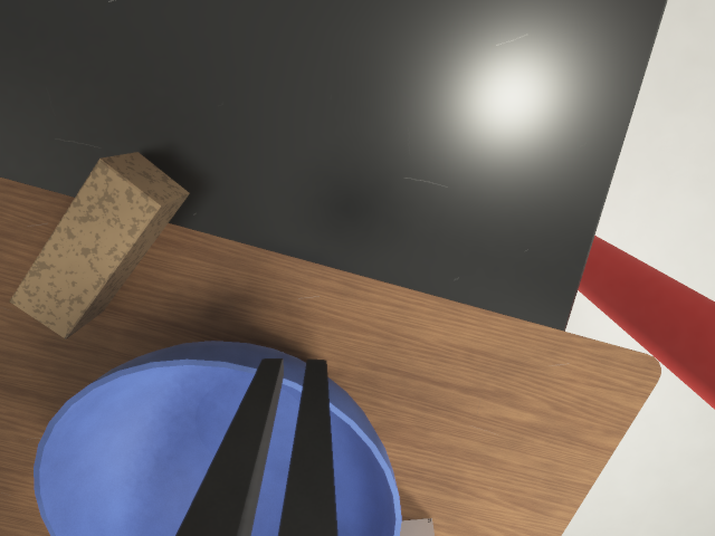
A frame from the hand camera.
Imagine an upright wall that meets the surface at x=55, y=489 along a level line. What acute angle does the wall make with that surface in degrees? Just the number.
8
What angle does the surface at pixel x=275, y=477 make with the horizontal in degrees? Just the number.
14
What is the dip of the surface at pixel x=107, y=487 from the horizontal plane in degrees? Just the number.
59
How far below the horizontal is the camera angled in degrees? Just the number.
70
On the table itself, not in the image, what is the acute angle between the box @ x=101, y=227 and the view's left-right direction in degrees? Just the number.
49
